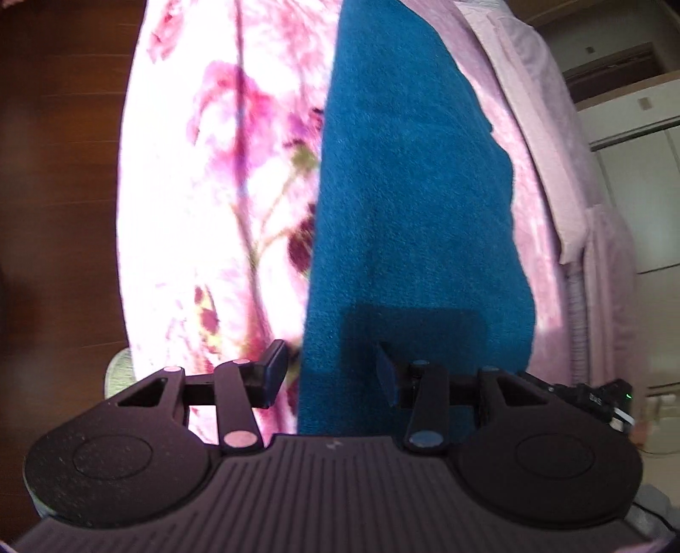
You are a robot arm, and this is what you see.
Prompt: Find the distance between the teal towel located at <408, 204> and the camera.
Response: About 21.5 centimeters.

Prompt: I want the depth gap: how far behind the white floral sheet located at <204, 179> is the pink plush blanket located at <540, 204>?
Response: 47.1 centimeters more distance.

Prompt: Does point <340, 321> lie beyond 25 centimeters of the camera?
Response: no

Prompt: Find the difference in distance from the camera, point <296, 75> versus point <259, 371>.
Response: Point <296, 75> is farther by 9.7 centimeters.

